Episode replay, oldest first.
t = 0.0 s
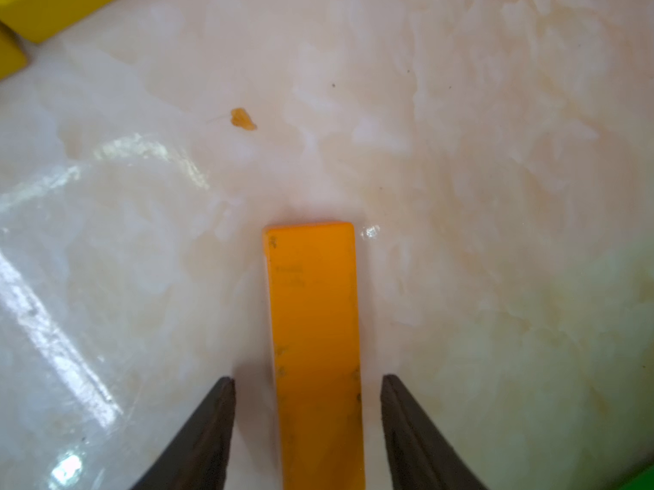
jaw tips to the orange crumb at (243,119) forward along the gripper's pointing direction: 4 centimeters
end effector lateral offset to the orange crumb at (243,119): 2 centimeters to the left
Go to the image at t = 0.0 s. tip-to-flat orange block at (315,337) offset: 0 centimeters to the right, then 2 centimeters up, then 1 centimeter forward
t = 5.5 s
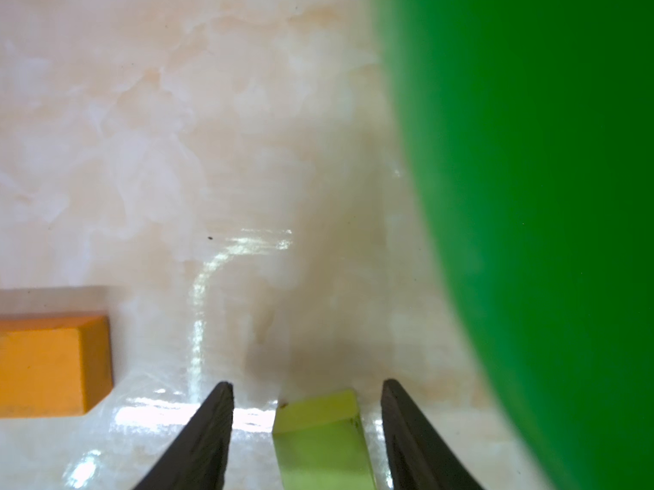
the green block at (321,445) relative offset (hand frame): 1 centimeter to the right, then 1 centimeter down, then 1 centimeter back
